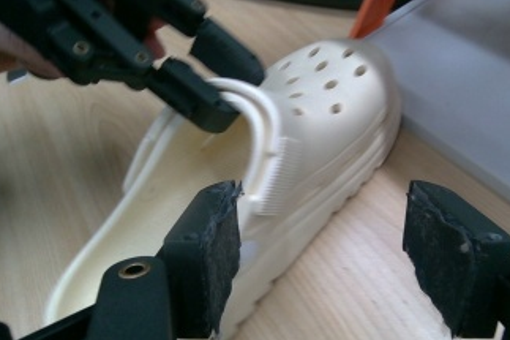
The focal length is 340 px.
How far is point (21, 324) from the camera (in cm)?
22.6
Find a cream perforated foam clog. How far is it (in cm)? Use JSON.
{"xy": [305, 144], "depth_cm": 17.0}
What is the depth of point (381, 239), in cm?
22.0
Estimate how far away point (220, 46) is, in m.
0.173
